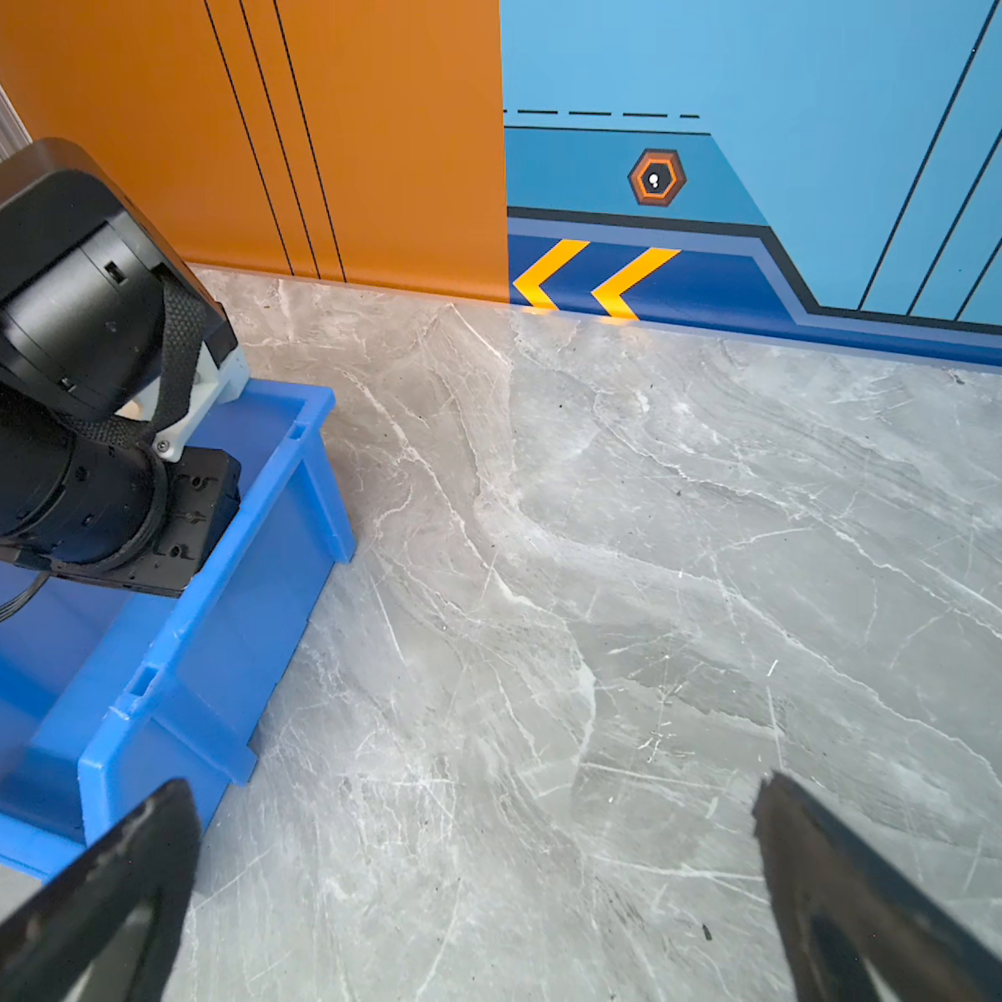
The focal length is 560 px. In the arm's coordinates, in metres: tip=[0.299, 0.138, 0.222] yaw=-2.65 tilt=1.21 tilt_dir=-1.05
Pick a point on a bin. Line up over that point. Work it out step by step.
Bin: at (7, 739)
Going straight down, the gripper lands at: (515, 943)
Offset right in the image: about -0.273 m
Offset up in the image: about 0.087 m
Image right, in the arm's axes = (cos(yaw), sin(yaw)) = (cos(-2.65), sin(-2.65)) = (-0.882, -0.472)
Image up, in the arm's axes = (-sin(yaw), cos(yaw)) = (0.472, -0.882)
Move = offset right * image right + offset up * image up = -0.273 * (-0.882, -0.472) + 0.087 * (0.472, -0.882) = (0.282, 0.052) m
Target = tip + move = (0.299, 0.138) + (0.282, 0.052) = (0.581, 0.190) m
Length of the move = sqrt(0.282^2 + 0.052^2) = 0.287 m
Already lined up (within 0.02 m)? 0.287 >= 0.02, so no
